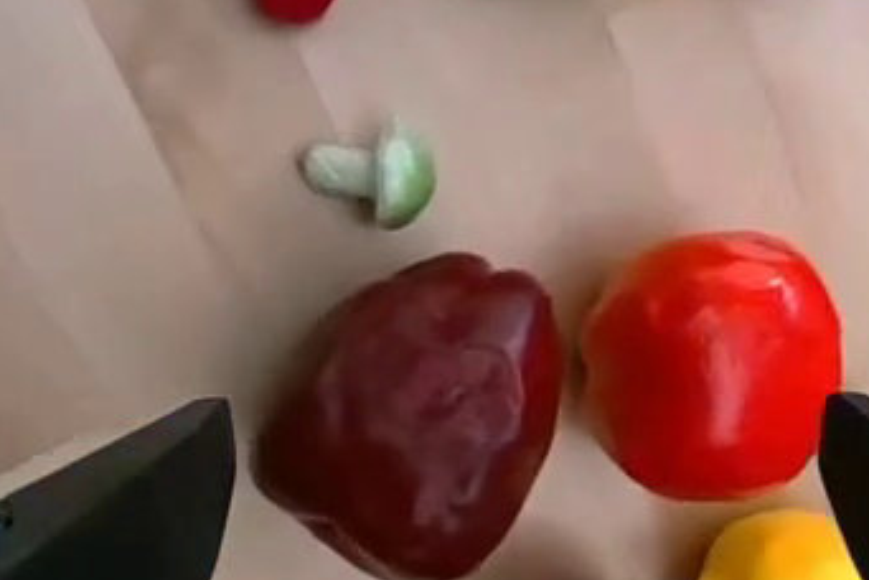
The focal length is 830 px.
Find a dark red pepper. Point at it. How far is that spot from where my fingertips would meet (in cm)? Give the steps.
Where the fingertips would meet: pixel (519, 444), depth ~ 10.9 cm
Dark red pepper: pixel (407, 418), depth ~ 19.1 cm
Forward = object depth - fingertip depth = 19.1 - 10.9 = 8.2 cm
Right of the fingertips ~ -1.8 cm
Down from the fingertips ~ 0.8 cm
Total distance = sqrt(forward**2 + right**2 + down**2) = sqrt(8.2**2 + (-1.8)**2 + 0.8**2) = 8.4 cm
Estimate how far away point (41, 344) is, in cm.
22.9
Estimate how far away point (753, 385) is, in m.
0.226
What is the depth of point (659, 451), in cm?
23.4
